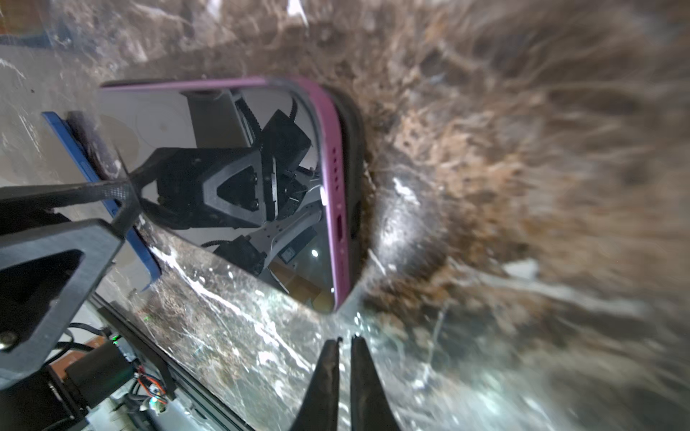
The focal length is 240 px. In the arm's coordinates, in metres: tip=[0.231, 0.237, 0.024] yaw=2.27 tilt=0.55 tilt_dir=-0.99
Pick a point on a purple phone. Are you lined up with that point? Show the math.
Purple phone: pixel (257, 142)
Where the gripper would land: (357, 328)
Offset right in the image ≈ -0.029 m
Offset up in the image ≈ 0.073 m
Image right, in the arm's axes = (cos(yaw), sin(yaw)) = (cos(2.27), sin(2.27)) = (-0.644, 0.765)
Image up, in the arm's axes = (-sin(yaw), cos(yaw)) = (-0.765, -0.644)
Move = offset right * image right + offset up * image up = -0.029 * (-0.644, 0.765) + 0.073 * (-0.765, -0.644) = (-0.037, -0.069) m
Goal = tip + move = (0.231, 0.237) + (-0.037, -0.069) = (0.194, 0.168) m
Distance to move = sqrt((-0.037)^2 + (-0.069)^2) = 0.078 m
Lined up (within 0.02 m)? 0.078 >= 0.02, so no
